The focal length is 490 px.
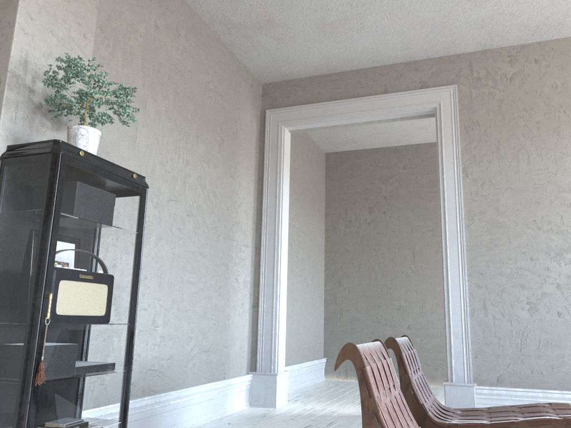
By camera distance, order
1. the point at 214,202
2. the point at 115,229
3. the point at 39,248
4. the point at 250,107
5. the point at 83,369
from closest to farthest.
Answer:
the point at 39,248 → the point at 83,369 → the point at 115,229 → the point at 214,202 → the point at 250,107

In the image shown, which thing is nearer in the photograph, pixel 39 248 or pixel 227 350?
pixel 39 248

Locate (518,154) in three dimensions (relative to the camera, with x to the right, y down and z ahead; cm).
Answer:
(186, -52, 433)

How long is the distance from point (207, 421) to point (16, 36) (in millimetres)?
2993

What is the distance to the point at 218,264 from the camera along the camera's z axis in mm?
4258

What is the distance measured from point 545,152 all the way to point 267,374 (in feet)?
10.4

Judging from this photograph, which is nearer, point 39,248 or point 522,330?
point 39,248

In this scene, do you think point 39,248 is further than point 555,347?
No

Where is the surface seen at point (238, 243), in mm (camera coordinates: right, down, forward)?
(-643, 280, 4638)

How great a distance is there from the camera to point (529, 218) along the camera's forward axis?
420 cm

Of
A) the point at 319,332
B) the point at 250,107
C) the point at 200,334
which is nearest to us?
the point at 200,334

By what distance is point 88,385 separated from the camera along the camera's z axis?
6.49ft

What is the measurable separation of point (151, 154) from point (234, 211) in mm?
1279

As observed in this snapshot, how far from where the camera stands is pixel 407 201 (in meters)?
6.96

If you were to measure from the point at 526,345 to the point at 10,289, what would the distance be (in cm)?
369

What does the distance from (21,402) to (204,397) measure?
2.33 m

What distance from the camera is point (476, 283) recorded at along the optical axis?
13.9 feet

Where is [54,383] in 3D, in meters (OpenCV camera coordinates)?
(-0.93, 0.63, 1.82)

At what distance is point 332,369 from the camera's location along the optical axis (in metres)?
6.82

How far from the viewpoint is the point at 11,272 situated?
185 centimetres

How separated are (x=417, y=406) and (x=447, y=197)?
2392 millimetres

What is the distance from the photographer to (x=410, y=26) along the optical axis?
428cm

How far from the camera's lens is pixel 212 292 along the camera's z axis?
13.6 feet
